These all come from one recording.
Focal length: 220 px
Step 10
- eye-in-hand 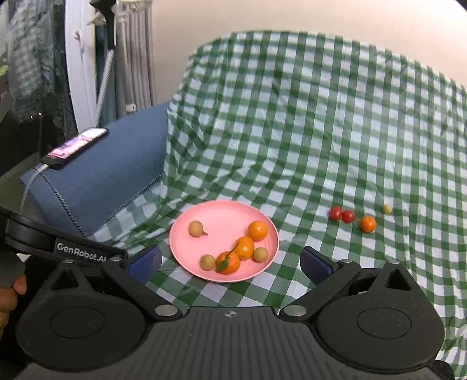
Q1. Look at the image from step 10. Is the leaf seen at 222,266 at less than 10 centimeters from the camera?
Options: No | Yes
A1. No

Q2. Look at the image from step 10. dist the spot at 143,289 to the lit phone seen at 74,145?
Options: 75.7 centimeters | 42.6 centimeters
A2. 42.6 centimeters

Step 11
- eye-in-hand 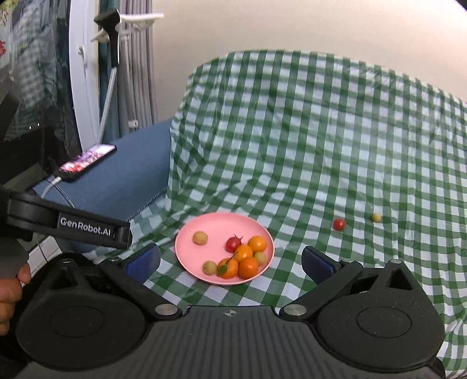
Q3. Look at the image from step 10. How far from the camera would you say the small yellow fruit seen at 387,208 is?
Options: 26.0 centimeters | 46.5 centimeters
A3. 46.5 centimeters

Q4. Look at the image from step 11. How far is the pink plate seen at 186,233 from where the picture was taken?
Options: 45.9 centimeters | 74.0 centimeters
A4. 45.9 centimeters

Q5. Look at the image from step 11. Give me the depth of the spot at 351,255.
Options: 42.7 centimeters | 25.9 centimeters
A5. 42.7 centimeters

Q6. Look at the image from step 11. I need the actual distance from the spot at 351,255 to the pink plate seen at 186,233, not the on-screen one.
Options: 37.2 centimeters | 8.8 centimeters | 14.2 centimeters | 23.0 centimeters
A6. 37.2 centimeters

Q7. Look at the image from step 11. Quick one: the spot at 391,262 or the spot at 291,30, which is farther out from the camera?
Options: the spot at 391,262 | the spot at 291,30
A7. the spot at 291,30

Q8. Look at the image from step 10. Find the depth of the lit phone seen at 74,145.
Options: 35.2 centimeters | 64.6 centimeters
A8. 35.2 centimeters

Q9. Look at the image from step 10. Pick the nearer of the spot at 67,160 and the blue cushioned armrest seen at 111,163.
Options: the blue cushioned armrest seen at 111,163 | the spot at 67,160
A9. the spot at 67,160

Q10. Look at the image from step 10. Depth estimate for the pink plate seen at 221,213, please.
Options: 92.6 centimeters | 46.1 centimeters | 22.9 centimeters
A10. 46.1 centimeters

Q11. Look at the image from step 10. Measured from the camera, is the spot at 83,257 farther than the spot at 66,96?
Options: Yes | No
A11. No

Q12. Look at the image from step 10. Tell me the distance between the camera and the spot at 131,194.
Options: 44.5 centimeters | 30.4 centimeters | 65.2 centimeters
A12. 44.5 centimeters

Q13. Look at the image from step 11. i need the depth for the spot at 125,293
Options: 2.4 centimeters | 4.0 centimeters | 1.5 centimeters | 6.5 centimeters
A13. 6.5 centimeters

